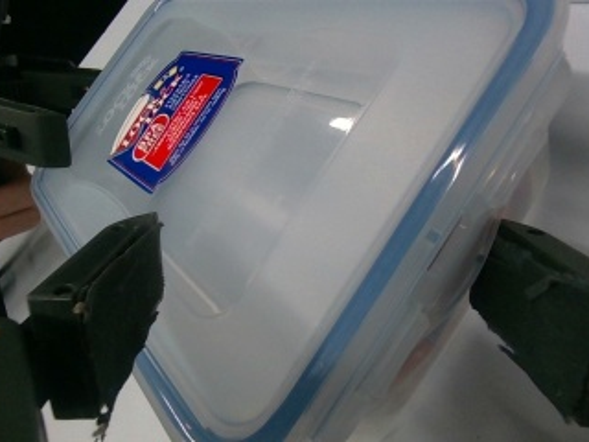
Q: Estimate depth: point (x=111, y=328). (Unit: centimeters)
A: 6.9cm
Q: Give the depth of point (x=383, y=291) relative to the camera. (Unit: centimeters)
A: 7.4cm
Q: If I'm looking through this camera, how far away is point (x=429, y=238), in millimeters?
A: 75mm
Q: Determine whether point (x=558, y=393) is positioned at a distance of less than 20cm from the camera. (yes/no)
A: yes
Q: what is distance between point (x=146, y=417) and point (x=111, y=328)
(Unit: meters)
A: 0.138m
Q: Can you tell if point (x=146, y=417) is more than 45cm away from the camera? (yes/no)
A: no
